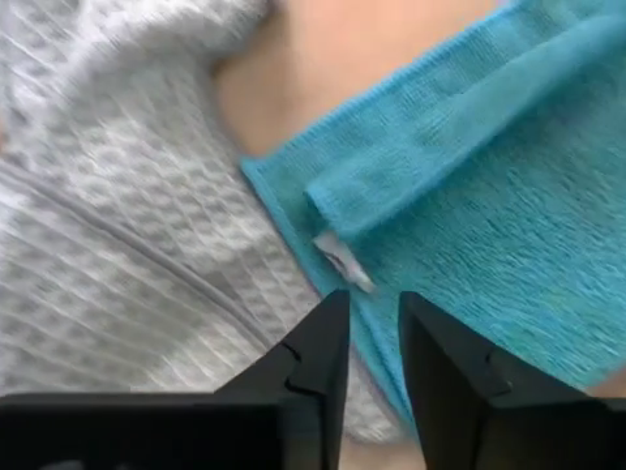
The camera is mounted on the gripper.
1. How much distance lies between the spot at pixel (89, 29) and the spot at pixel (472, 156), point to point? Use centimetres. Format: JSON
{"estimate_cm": 15.5}
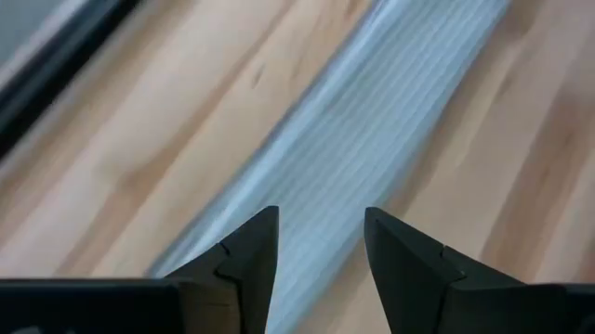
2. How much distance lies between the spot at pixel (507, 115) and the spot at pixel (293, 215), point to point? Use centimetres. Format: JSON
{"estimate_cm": 19.6}
